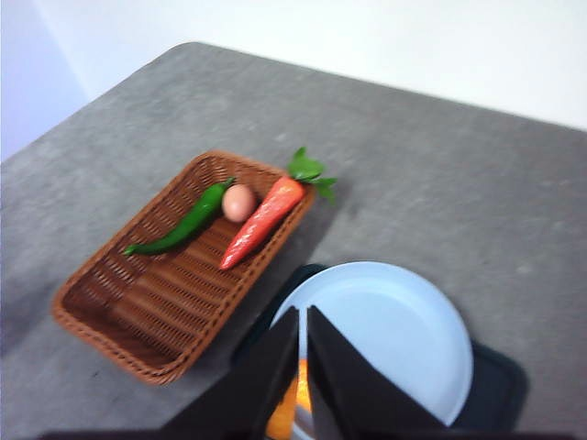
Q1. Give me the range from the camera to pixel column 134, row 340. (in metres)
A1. 0.466 metres

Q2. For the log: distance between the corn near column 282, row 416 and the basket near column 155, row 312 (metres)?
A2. 0.448 metres

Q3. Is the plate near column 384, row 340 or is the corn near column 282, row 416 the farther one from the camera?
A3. The plate

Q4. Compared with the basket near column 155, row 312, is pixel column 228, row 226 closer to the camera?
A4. Nope

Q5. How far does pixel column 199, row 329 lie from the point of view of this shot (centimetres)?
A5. 47.3 centimetres

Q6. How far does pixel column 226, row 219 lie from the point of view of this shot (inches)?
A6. 22.8 inches

